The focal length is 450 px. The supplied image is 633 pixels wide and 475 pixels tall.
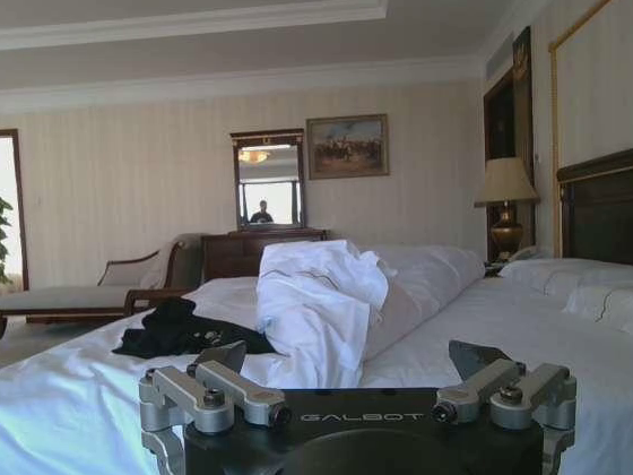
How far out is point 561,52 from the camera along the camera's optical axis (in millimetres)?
2648

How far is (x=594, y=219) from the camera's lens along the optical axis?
226.3 centimetres

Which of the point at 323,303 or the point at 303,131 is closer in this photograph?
the point at 323,303

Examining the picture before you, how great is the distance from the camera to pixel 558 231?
269.4 centimetres

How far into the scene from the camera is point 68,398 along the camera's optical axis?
2.901 ft

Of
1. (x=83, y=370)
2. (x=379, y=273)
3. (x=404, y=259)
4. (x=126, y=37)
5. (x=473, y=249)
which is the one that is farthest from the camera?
(x=473, y=249)

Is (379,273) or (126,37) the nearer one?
(379,273)

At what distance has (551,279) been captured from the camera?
1.919m

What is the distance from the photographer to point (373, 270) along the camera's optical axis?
1148mm

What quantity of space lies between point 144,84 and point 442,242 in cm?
340.4

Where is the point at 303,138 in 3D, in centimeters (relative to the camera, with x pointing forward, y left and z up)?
(443.2, 12.9, 98.0)

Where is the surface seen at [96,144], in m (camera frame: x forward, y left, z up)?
(4.643, 2.278, 0.967)

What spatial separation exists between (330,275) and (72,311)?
12.025ft

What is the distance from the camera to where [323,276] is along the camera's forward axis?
1176 millimetres

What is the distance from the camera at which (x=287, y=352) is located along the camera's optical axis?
0.979 meters

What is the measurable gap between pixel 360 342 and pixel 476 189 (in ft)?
12.216

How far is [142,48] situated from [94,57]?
0.497m

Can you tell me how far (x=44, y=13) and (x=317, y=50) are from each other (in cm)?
211.5

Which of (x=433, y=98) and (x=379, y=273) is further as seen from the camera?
(x=433, y=98)

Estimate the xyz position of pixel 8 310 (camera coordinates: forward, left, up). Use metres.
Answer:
(4.025, 2.790, -0.661)

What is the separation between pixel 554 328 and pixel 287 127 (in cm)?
357.7

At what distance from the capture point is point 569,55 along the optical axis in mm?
2554

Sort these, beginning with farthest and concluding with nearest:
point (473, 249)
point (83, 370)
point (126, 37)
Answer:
point (473, 249), point (126, 37), point (83, 370)
